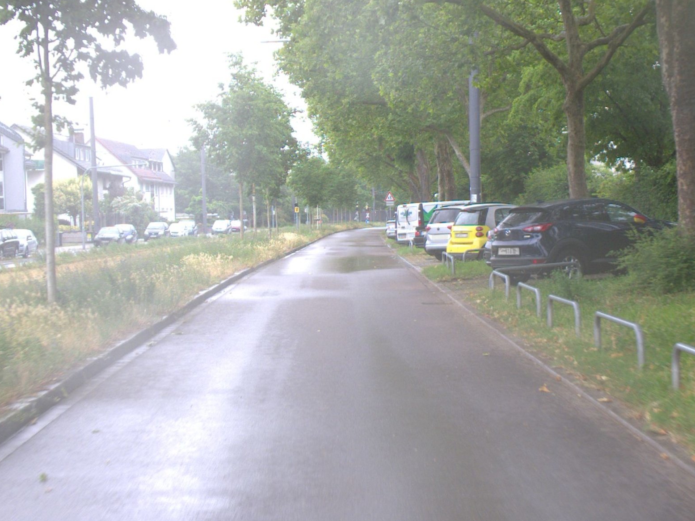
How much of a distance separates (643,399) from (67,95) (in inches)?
344

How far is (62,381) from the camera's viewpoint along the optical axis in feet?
39.8

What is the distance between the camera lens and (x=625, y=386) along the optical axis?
1218 centimetres

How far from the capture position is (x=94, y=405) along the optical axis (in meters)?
11.4

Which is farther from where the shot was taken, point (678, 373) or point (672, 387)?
point (678, 373)

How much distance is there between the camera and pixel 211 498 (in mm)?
7933

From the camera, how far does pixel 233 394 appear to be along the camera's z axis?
12.1 meters

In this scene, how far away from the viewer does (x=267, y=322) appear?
20.0 m

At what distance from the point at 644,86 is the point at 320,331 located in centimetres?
2539

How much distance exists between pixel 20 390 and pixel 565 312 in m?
8.55

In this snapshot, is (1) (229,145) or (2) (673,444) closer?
(2) (673,444)

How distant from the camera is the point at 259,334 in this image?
58.2 feet

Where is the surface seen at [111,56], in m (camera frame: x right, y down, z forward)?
(-2.81, -2.41, 18.17)

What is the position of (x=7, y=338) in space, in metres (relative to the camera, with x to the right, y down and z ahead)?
(-2.77, 0.63, 12.46)

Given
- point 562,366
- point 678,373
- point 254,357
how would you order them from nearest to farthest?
point 678,373 < point 562,366 < point 254,357

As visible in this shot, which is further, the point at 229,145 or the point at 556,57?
the point at 229,145

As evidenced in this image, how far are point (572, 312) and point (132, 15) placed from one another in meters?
6.63

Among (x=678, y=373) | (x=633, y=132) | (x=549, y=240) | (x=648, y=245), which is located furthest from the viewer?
(x=633, y=132)

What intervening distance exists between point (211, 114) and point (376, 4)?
18.8m

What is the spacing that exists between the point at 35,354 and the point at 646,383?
520 cm

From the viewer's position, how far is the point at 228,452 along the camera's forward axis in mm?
9432

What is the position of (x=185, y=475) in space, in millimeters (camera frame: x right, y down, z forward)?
(-907, 1196, 8573)

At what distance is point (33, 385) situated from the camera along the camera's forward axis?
463 inches
